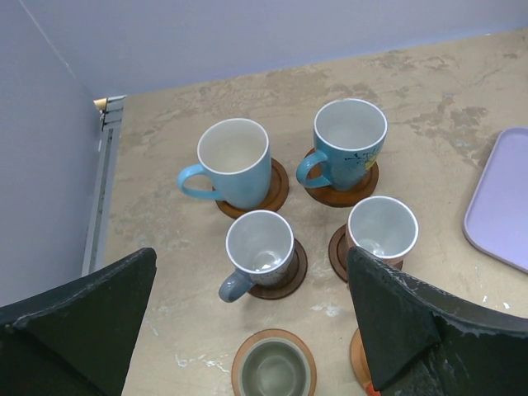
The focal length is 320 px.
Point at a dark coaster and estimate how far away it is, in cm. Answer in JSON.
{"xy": [295, 274], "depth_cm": 39.1}
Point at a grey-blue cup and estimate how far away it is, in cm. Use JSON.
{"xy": [351, 127], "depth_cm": 41.1}
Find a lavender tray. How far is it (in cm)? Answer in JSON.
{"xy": [496, 222], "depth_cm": 40.4}
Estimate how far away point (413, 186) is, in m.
0.446
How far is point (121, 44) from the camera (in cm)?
53.0
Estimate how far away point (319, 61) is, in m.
0.602
